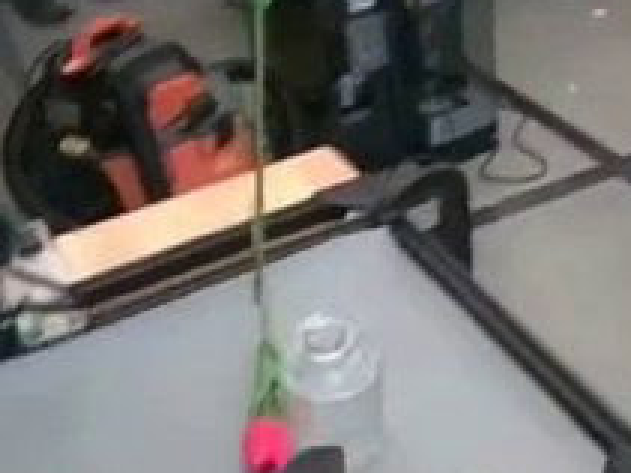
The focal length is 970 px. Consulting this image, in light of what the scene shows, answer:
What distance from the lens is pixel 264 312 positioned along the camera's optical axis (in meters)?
0.801

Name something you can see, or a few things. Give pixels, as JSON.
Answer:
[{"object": "clear vase", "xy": [333, 381]}]

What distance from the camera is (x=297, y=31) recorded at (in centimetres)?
247.9

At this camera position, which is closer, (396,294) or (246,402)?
(246,402)

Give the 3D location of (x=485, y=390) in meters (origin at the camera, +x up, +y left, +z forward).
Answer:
(-0.114, -0.127, 0.702)

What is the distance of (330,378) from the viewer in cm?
62.1

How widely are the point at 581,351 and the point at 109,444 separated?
144.8 cm

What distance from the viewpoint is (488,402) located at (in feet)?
2.272

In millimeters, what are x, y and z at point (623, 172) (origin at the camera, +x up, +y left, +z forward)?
(167, -812, 2510)

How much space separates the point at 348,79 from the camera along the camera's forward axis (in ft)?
8.131

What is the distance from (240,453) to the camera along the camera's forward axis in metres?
0.685

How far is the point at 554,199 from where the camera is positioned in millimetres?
2446

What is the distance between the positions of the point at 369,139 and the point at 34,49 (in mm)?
1055

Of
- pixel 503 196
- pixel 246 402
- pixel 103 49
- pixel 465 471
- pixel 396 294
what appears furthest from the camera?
pixel 503 196

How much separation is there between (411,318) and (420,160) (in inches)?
74.28

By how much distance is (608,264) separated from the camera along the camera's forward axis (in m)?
2.196

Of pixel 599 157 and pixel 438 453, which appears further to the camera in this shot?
pixel 599 157

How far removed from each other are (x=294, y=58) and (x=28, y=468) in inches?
77.55
